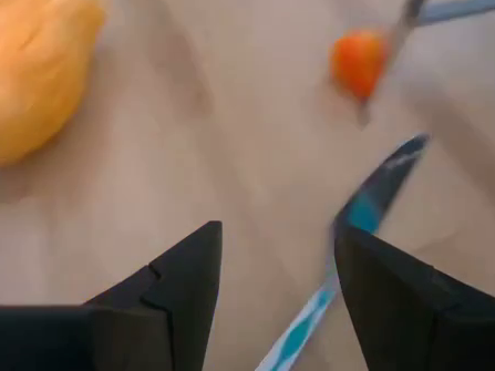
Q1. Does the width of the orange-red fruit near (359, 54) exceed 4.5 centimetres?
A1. No.

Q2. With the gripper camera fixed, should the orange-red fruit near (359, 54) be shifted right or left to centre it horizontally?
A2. Left.

